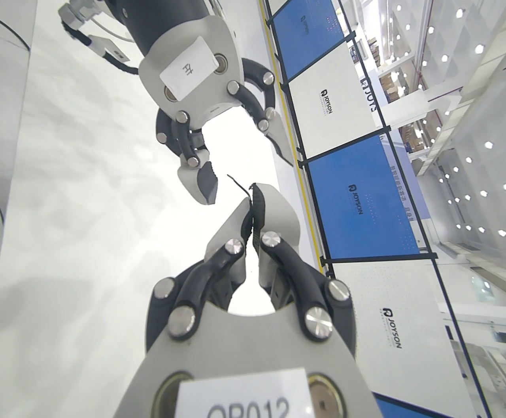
the white label near <195, 63> major axis length - 3.9 cm
the white label near <195, 63> observed depth - 12.0 cm
the black strip near <350, 37> depth estimate - 221.8 cm
